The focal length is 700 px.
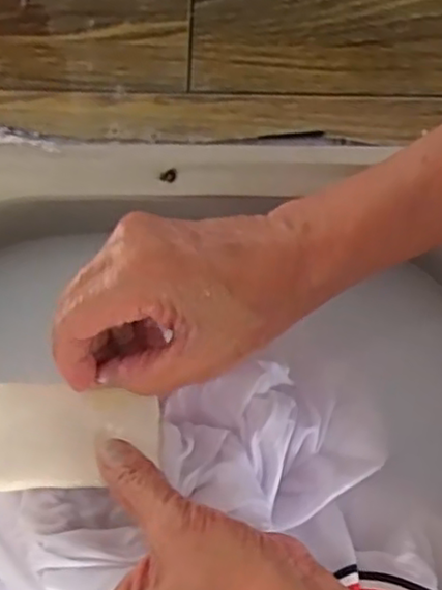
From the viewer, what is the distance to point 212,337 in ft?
1.003

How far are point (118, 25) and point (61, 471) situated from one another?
0.813ft

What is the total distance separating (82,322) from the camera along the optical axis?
0.303 m

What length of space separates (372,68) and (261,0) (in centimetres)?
7.4

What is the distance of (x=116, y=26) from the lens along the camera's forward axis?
414 millimetres

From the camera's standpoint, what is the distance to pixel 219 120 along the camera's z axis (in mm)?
390

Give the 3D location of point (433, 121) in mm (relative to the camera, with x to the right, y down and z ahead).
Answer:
(115, -93, 378)

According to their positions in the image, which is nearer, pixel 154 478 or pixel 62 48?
pixel 154 478

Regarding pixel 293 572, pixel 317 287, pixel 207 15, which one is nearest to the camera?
pixel 293 572

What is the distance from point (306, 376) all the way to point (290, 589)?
0.459 feet

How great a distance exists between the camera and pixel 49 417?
33.2 centimetres

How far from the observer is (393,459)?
37.0 cm

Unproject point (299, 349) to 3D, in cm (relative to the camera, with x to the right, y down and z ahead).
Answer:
(4.4, 3.1, 38.7)

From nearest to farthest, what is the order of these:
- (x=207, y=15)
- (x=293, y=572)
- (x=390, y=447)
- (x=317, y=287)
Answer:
(x=293, y=572) → (x=317, y=287) → (x=390, y=447) → (x=207, y=15)

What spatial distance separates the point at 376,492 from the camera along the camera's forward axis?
364 mm

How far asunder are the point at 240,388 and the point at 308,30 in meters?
0.203

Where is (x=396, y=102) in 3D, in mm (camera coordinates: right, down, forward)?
(96, -103, 383)

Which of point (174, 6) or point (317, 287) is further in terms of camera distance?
point (174, 6)

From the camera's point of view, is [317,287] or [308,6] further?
[308,6]

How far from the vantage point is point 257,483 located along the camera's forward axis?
345 mm

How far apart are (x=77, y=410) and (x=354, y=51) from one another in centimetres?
24.4

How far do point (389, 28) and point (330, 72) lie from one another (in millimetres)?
44

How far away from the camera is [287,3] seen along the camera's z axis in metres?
0.409
